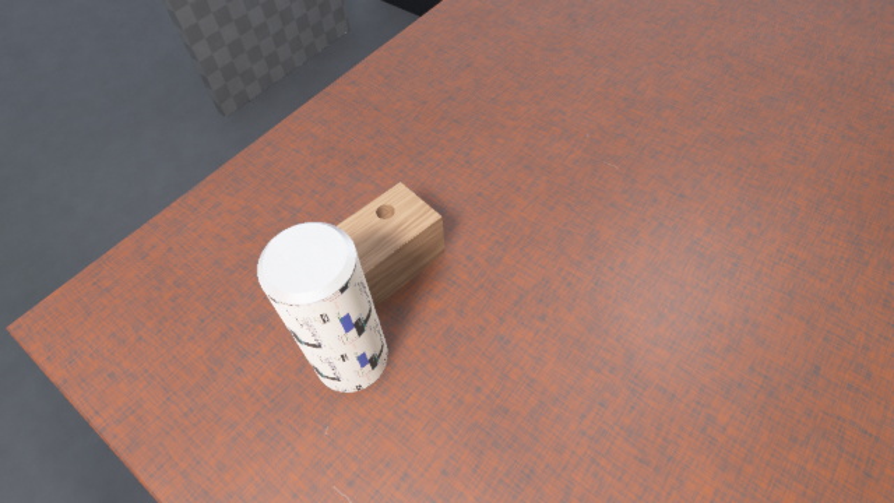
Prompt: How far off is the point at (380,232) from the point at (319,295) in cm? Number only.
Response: 13

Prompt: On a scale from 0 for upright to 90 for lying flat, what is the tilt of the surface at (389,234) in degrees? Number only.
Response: 90

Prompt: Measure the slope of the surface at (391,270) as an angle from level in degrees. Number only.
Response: 90

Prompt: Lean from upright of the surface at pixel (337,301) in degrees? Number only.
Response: 0

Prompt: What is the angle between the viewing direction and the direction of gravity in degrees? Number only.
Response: 35

